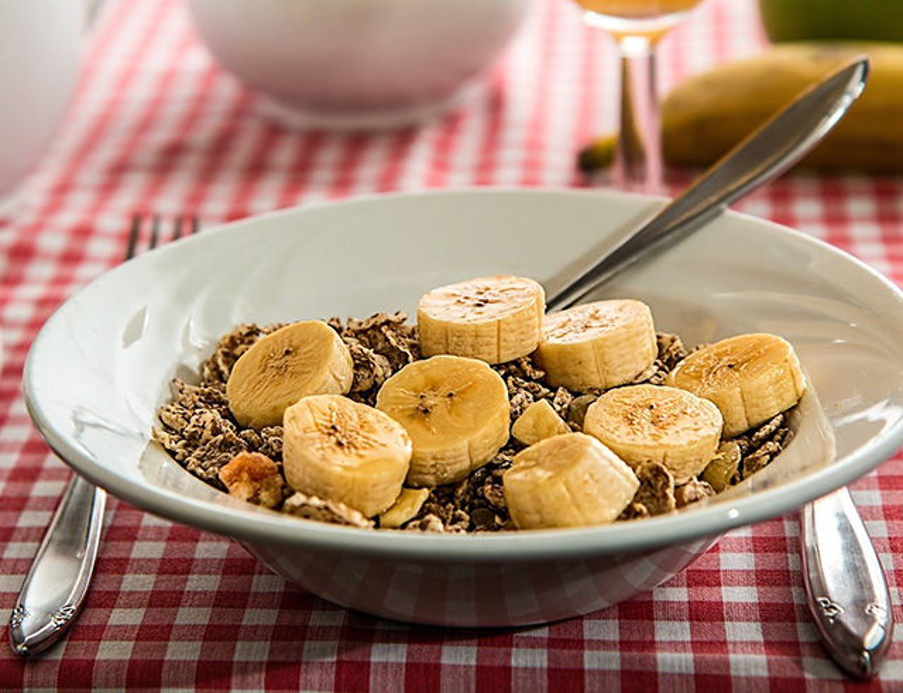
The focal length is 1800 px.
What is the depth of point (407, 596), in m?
0.41
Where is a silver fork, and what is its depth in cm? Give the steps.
Pixel: (72, 532)
Opposite edges: (34, 651), (161, 223)
Size in pixels = √((161 − 34)² + (651 − 223)²) = 446 px
True size ≈ 11.4 cm
Distance = focal length × true size ÷ size in pixels = 1800 × 11.4 ÷ 446 = 46.0 cm
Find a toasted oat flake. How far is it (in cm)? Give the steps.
Pixel: (323, 511)
Opposite edges: (285, 501), (371, 522)
Size in pixels = √((371 − 285)² + (522 − 501)²) = 89 px
True size ≈ 2.0 cm
Distance = focal length × true size ÷ size in pixels = 1800 × 2.0 ÷ 89 = 40.4 cm
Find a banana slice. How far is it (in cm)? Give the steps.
Pixel: (744, 378)
Opposite edges: (668, 377), (804, 380)
Size in pixels = √((804 − 668)² + (380 − 377)²) = 136 px
True size ≈ 3.5 cm
Distance = focal length × true size ÷ size in pixels = 1800 × 3.5 ÷ 136 = 46.3 cm
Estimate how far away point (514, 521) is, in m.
0.42
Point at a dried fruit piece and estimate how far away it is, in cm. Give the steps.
Pixel: (253, 479)
Opposite edges: (226, 465), (281, 493)
Size in pixels = √((281 − 226)² + (493 − 465)²) = 62 px
True size ≈ 1.5 cm
Distance = focal length × true size ÷ size in pixels = 1800 × 1.5 ÷ 62 = 43.5 cm
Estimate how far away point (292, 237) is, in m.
0.55
